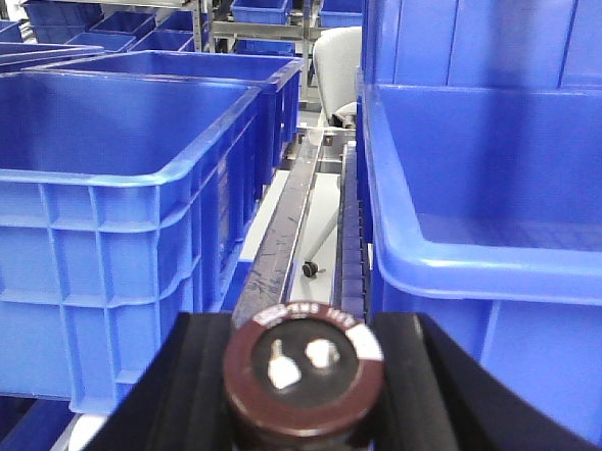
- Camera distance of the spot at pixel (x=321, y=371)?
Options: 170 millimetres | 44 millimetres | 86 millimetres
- 86 millimetres
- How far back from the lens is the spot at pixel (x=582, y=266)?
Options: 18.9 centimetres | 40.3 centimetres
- 18.9 centimetres
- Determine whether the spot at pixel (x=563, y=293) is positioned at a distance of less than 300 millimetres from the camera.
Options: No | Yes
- Yes
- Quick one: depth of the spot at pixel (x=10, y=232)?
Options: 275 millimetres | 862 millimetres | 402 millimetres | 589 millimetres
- 275 millimetres
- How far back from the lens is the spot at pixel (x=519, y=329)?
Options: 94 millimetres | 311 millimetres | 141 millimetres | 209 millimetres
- 209 millimetres
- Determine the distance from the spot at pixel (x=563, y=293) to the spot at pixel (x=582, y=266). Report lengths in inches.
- 0.5 inches
